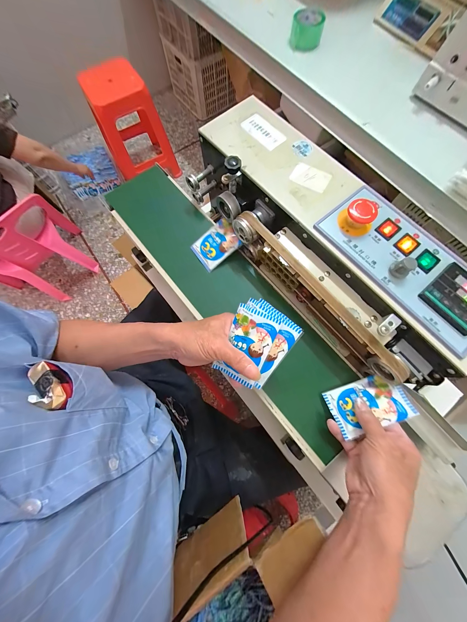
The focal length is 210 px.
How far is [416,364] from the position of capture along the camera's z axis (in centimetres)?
30.4

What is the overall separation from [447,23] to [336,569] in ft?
4.715

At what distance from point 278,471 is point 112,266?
140.1cm

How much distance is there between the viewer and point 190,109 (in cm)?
180.2

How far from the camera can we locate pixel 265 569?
29.8 centimetres

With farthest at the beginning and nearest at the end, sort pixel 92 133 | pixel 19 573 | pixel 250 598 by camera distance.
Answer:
pixel 92 133, pixel 250 598, pixel 19 573

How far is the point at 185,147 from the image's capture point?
1.701 m

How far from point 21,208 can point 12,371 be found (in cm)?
90.0

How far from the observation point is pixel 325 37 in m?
0.822

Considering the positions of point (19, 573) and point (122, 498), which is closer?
point (19, 573)

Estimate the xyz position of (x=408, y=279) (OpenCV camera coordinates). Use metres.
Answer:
(0.240, -0.043, 0.295)

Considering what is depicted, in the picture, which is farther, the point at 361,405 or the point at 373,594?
the point at 361,405

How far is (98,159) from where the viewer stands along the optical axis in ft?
4.827

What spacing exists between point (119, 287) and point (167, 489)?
0.990 meters

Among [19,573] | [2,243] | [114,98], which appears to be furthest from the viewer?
[114,98]

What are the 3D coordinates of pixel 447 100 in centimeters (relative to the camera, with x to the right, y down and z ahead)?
(65.5, -64.5, 65.7)

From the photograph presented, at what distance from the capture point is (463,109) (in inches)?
25.68

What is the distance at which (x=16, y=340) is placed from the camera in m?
0.263

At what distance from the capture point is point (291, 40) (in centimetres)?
83.6

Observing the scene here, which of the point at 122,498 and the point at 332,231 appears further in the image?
the point at 332,231

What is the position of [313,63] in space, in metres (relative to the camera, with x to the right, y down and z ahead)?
(0.337, -1.041, 0.901)

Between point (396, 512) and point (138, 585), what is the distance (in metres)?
0.255

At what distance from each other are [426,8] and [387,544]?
59.81 inches
